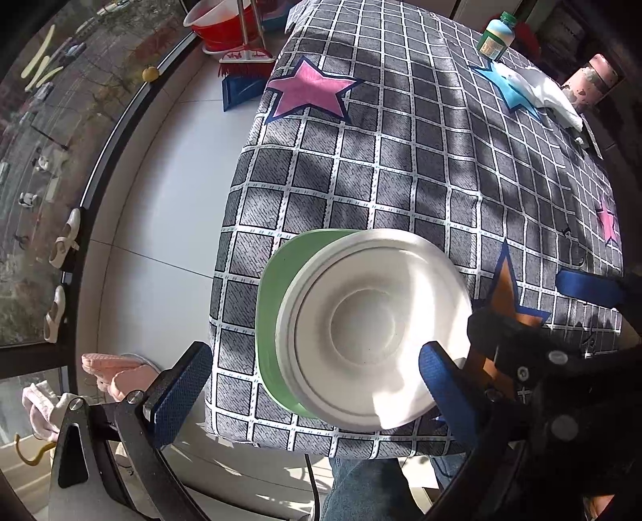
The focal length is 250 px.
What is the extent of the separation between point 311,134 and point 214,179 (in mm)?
710

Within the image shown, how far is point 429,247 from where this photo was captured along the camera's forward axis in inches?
5.94

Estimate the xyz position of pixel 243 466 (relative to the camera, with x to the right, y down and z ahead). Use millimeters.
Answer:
(-281, 747, 702)

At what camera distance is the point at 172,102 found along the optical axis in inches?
33.45

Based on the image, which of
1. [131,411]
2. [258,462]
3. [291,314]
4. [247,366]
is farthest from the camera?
[258,462]

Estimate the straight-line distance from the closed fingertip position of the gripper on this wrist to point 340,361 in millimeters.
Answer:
65

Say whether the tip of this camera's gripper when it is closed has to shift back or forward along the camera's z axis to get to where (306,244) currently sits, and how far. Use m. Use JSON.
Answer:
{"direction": "forward", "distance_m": 0.044}

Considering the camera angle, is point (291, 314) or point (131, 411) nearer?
point (131, 411)

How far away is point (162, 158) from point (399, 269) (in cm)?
108.1

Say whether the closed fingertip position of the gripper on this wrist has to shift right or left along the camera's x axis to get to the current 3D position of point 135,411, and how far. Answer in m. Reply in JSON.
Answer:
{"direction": "left", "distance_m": 0.060}

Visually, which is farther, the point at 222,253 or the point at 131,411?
the point at 222,253

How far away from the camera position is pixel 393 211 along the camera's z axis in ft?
0.73

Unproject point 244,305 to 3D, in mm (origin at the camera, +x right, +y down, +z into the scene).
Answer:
(-63, 28, 209)

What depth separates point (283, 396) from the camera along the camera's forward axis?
16.7cm

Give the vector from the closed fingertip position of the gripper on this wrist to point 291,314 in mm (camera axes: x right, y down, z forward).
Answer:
(-15, -10, 16)

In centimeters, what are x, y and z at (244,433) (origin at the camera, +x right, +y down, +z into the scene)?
(-7.0, 15.7, 19.7)

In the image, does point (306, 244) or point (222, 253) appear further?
point (222, 253)

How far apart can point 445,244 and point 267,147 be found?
202 millimetres

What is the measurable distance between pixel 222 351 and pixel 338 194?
18.1cm

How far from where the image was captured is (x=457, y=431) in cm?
6.4

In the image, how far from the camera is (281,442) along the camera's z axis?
0.19 meters

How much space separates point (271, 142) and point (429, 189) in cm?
16.8

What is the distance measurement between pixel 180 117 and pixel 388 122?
42.48 inches

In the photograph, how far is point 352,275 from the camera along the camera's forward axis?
177 millimetres

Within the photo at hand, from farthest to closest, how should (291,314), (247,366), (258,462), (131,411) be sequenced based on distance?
(258,462) > (247,366) > (291,314) > (131,411)

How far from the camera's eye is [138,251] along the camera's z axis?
784 mm

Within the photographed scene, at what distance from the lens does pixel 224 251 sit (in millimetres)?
219
